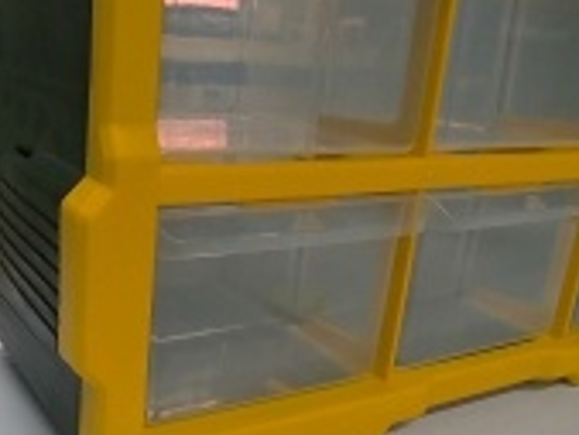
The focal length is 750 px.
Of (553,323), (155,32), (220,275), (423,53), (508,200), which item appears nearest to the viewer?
(155,32)

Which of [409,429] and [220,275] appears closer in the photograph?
[220,275]

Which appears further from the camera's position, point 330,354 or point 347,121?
point 330,354

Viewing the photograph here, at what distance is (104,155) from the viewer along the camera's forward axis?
212mm

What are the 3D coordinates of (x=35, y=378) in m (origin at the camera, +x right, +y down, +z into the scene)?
(-0.101, 0.064, 0.282)

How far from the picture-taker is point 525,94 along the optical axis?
33.4 cm

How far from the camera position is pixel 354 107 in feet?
0.901

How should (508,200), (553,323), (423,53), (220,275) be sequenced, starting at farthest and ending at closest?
(553,323), (508,200), (423,53), (220,275)

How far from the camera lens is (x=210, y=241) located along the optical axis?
9.39 inches

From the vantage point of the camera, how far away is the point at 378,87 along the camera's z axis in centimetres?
27.9

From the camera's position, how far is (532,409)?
36.8 cm

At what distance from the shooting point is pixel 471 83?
0.312m

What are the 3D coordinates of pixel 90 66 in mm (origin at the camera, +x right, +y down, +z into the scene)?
(-58, -44, 217)

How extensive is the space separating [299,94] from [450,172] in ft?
0.261

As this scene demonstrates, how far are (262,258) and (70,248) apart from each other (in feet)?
0.254

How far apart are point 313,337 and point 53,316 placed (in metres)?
0.103

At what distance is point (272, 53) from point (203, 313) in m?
0.091

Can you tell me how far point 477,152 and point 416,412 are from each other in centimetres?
11.2

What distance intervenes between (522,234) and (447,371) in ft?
0.241

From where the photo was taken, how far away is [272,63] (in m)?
0.249

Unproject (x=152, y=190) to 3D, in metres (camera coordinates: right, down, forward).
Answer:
(-0.041, -0.008, 0.220)

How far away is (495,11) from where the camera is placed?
30.8 cm

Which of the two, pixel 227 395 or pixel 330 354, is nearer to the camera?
pixel 227 395
